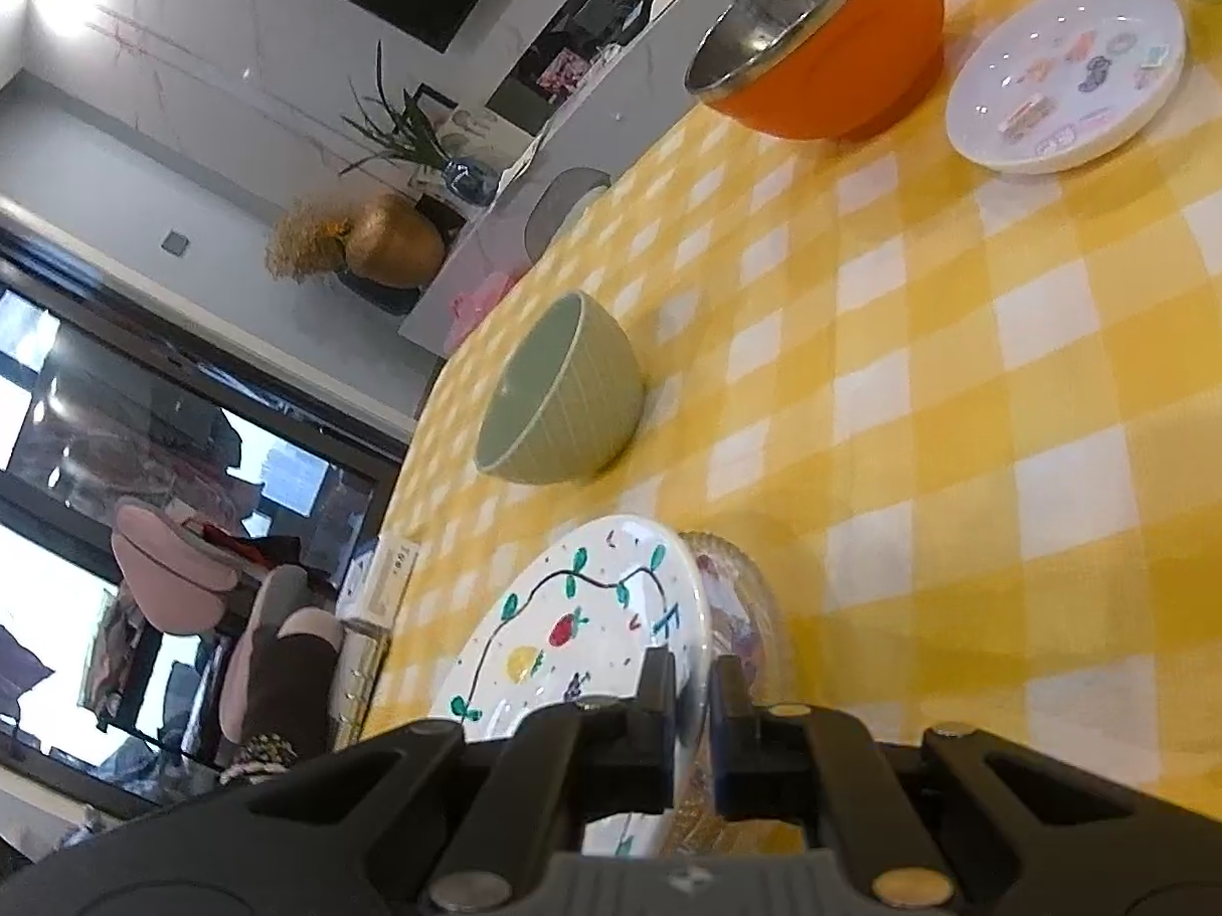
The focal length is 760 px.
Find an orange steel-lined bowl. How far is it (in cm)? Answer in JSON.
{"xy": [827, 20], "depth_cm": 22.3}
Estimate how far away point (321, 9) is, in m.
1.60
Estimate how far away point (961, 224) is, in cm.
22.3
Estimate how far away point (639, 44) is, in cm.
148.2
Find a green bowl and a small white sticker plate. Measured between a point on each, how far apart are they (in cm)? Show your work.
Green bowl: at (561, 394), depth ≈ 30.0 cm
Small white sticker plate: at (1069, 79), depth ≈ 19.9 cm
Offset across the image ≈ 20.1 cm
Depth offset = 30.0 - 19.9 = 10.1 cm
Total distance = sqrt(offset across the image^2 + depth offset^2) = sqrt(20.1^2 + 10.1^2) = 22.5 cm
